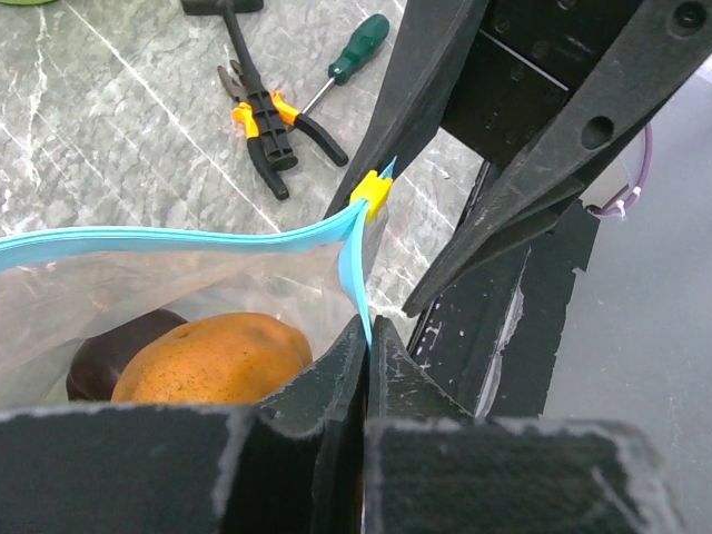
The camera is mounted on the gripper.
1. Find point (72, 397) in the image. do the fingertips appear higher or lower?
Higher.
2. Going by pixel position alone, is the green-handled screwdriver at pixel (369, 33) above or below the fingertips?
Above.
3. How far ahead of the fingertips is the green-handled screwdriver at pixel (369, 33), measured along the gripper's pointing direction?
Roughly 38.2cm.
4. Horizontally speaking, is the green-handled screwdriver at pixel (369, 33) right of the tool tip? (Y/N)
N
